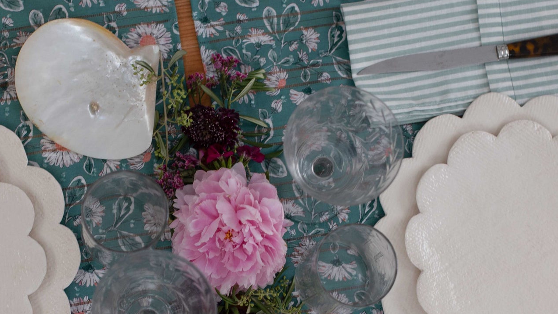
What distance is there between the pink peony flower located at <231, 229> and point <87, 0>? 263 millimetres
Going by depth from the camera, is the pink peony flower located at <231, 229> the nearer one relative to point <87, 0>? Return a boolean. true
Which is farther out, point <265, 104> or point <219, 248>? point <265, 104>
What's the range from the camera to point <55, 112>? 683 millimetres
Estimate the true distance between point <265, 104> and point <219, 248>. 167 millimetres
